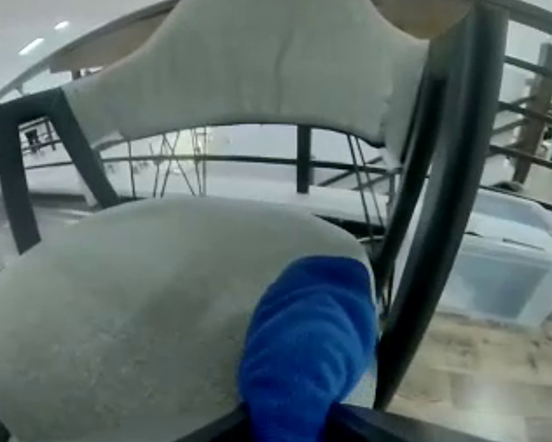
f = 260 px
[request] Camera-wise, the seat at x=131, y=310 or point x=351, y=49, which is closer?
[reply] The seat at x=131, y=310.
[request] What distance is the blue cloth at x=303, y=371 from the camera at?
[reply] ~8.8 centimeters.
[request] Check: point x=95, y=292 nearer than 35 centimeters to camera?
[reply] Yes.
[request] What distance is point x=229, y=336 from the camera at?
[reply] ~15.3 centimeters.
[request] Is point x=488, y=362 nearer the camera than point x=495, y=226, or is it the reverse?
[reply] Point x=488, y=362.
